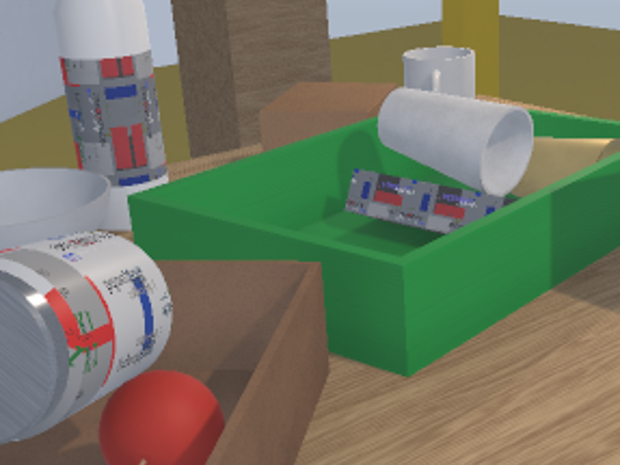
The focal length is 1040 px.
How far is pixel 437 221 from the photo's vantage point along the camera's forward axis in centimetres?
82.8

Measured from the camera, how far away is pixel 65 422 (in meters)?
0.62

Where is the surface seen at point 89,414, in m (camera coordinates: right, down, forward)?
(-0.129, 0.107, 0.627)

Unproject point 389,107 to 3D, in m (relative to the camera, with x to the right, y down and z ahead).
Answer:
(0.066, -0.103, 0.866)

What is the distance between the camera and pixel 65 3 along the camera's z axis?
2.955 feet

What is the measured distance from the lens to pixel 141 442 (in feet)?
1.67

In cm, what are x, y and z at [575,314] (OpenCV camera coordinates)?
(18.5, 5.7, 71.1)

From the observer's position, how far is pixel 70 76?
3.021 feet

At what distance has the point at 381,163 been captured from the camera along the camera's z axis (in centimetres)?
98.3

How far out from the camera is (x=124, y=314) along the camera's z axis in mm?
498

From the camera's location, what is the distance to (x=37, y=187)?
3.124 ft

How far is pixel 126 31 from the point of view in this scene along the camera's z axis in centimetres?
90.8
